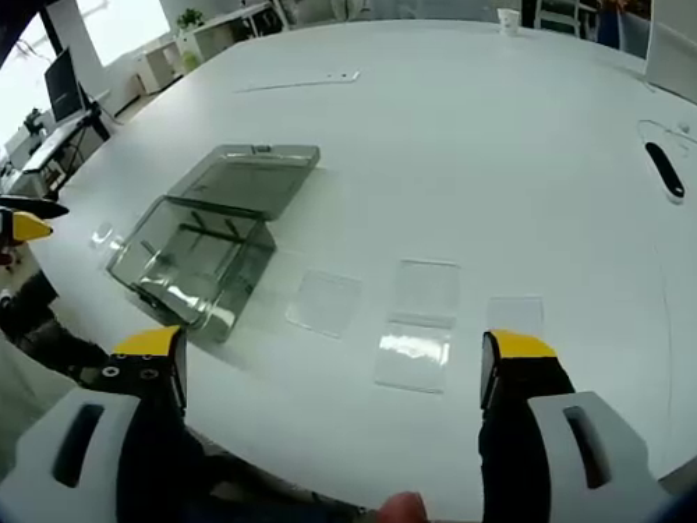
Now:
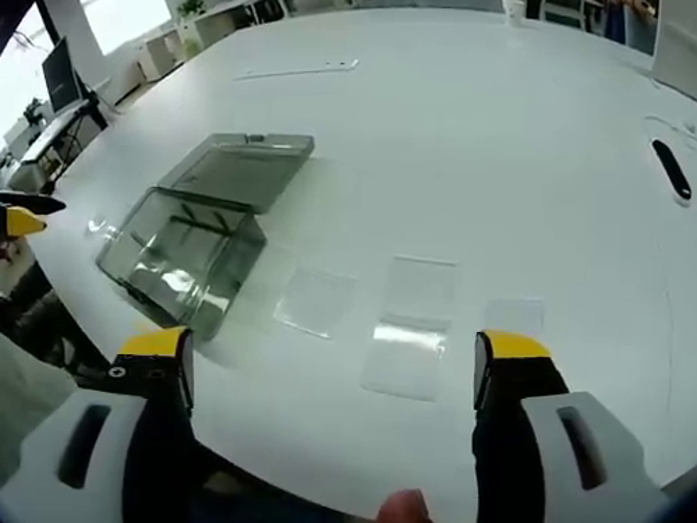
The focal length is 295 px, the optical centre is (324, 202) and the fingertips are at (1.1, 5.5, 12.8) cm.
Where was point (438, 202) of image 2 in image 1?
[440, 208]
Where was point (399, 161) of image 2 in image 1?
[401, 169]
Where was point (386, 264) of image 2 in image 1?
[393, 266]
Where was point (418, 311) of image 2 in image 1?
[424, 310]
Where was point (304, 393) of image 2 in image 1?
[316, 392]
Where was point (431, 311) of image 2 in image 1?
[436, 310]
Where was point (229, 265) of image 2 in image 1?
[241, 271]
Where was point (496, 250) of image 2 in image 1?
[496, 251]
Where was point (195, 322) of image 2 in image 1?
[208, 327]
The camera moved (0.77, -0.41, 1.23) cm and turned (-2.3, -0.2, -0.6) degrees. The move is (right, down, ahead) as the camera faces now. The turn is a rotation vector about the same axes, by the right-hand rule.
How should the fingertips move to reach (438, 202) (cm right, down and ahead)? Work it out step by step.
Match in image 1: (440, 208)
Lens distortion: small
Without the rotation = (440, 208) rotated by (2.3, 0.2, 0.6) degrees = (441, 197)
Shift in y = 197 - 202 = -5 px, too small to triangulate
Depth by eye ~ 26.0 cm
Right of the camera ~ 10.6 cm
Down from the camera ~ 0.0 cm
From the fingertips = (right, down, depth) - fingertips = (10.6, 0.0, 26.0) - (1.1, 5.5, 12.8) = (9.5, -5.5, 13.2) cm
Between the fingers? no
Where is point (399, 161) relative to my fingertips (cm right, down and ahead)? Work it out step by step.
Match in image 1: (401, 169)
Lens distortion: small
Without the rotation = (401, 169) rotated by (2.3, 0.2, 0.6) degrees = (403, 158)
Shift in x = 403 - 399 = 4 px, too small to triangulate
Depth by eye ~ 31.0 cm
Right of the camera ~ 8.1 cm
Down from the camera ~ -4.5 cm
From the fingertips = (right, down, depth) - fingertips = (8.1, -4.5, 31.0) - (1.1, 5.5, 12.8) = (7.0, -10.0, 18.2) cm
Between the fingers? no
